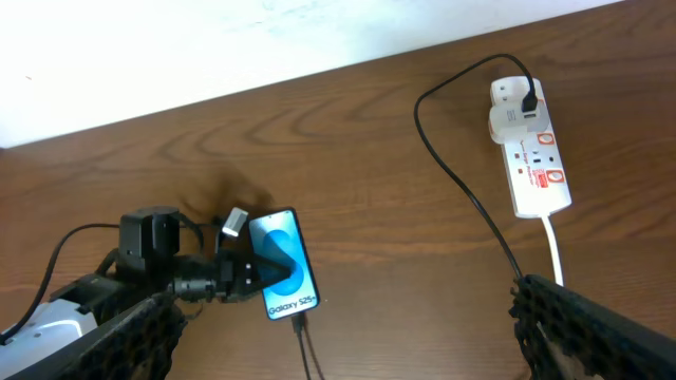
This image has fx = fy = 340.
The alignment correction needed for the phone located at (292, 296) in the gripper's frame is 6.6 cm to the left and 28.6 cm down.
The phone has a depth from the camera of 50.9 cm.
